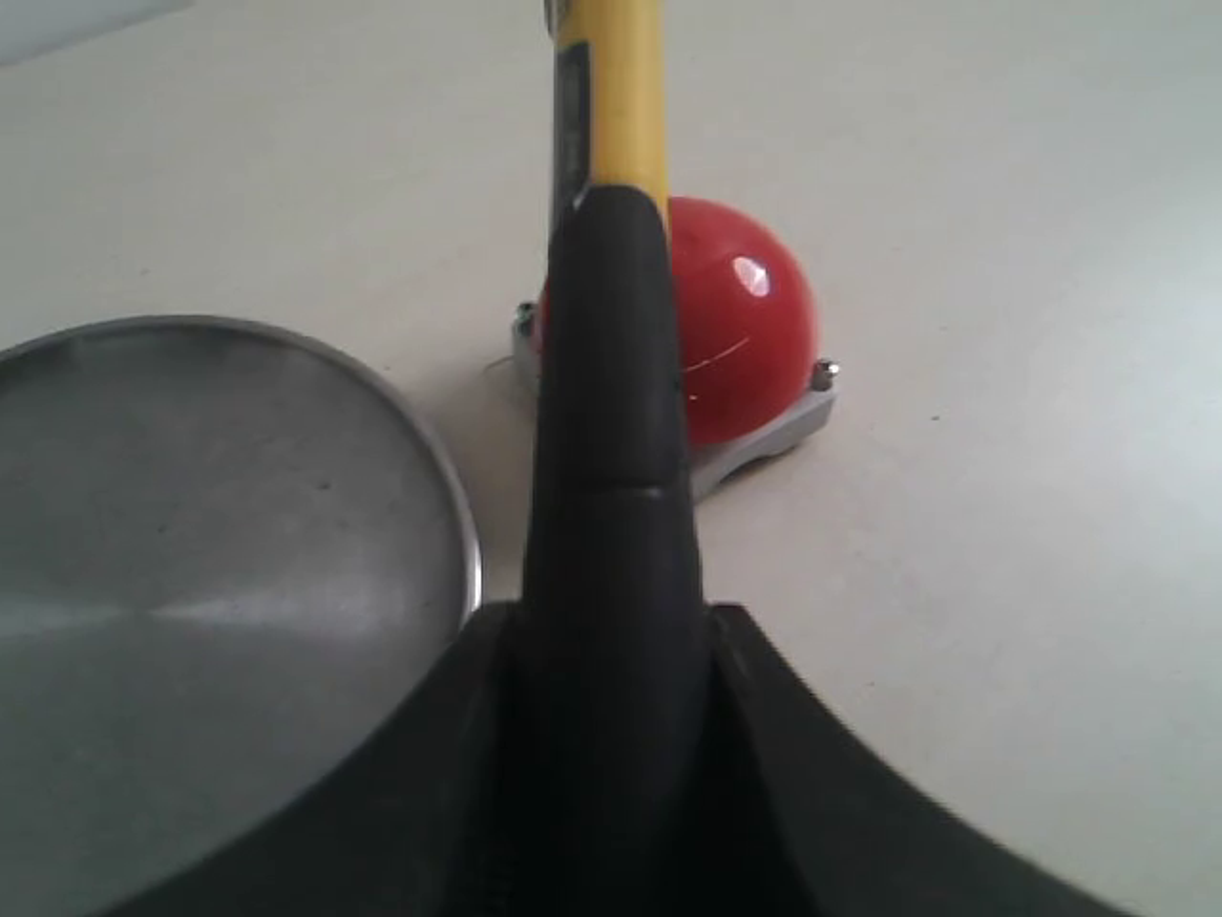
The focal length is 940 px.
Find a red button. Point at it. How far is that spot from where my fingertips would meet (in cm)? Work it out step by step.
Where the fingertips would meet: at (620, 666), depth ≈ 12.0 cm
Red button: at (745, 325), depth ≈ 27.1 cm
Ahead = object depth - fingertip depth = 27.1 - 12.0 = 15.1 cm
Right of the fingertips ≈ 3.8 cm
Down from the fingertips ≈ -5.8 cm
Distance = sqrt(ahead^2 + right^2 + down^2) = sqrt(15.1^2 + 3.8^2 + (-5.8)^2) = 16.6 cm
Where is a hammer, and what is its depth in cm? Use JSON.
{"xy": [611, 383], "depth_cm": 10.0}
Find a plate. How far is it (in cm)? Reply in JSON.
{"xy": [231, 497], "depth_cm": 30.3}
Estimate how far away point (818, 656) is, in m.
0.287
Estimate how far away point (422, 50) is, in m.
0.439
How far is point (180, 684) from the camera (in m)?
0.272
